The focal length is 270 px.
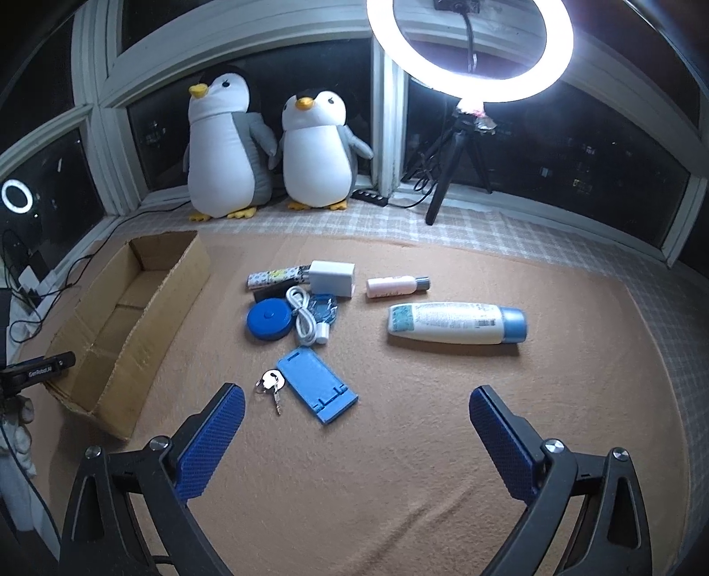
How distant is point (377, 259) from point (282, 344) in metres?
0.169

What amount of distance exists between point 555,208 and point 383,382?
0.560 metres

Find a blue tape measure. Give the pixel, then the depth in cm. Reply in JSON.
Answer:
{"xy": [268, 320], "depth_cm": 27.0}

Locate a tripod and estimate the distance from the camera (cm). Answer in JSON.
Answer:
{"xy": [460, 146], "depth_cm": 34.7}

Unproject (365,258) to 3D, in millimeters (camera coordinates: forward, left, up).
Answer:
(356, -12, 65)

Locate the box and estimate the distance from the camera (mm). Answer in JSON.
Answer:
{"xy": [128, 320], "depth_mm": 279}

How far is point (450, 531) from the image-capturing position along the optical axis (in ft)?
0.474

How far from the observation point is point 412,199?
482 millimetres

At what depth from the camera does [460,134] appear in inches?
13.39

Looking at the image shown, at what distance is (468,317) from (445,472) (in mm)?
145

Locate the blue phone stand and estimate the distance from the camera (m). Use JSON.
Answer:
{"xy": [317, 383], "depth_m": 0.232}

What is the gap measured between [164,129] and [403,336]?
0.729 m

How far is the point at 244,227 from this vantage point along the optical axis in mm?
428

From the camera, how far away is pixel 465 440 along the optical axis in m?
0.196

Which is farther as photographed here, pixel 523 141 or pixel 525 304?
pixel 523 141

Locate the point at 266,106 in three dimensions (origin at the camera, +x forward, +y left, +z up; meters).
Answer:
(0.415, 0.179, 0.403)

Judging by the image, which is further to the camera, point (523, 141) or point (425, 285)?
point (523, 141)

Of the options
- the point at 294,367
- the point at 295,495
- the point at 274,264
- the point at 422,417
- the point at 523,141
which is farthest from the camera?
the point at 523,141

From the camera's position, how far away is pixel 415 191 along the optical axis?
19.28 inches

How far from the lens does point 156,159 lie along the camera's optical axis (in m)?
0.508

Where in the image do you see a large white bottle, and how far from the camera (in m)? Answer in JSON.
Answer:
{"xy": [457, 323], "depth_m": 0.248}

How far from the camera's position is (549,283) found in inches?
12.78
